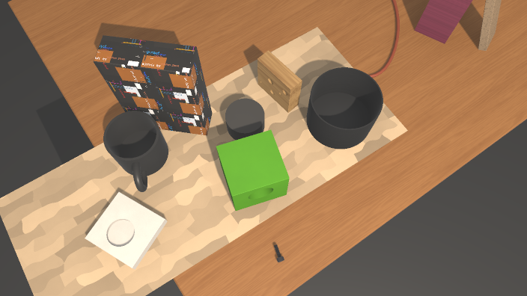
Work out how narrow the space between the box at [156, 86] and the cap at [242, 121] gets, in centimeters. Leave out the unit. 2.5
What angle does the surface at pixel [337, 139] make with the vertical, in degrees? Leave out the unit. 1
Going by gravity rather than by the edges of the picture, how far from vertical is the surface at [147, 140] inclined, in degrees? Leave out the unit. 90
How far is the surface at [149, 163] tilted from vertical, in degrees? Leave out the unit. 1
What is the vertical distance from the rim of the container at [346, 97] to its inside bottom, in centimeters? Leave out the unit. 6.0
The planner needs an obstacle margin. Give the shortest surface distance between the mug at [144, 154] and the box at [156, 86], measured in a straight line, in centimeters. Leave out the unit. 0.5
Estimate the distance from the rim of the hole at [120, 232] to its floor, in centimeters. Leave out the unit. 0.5
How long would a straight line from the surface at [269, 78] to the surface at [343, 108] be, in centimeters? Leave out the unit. 11.9
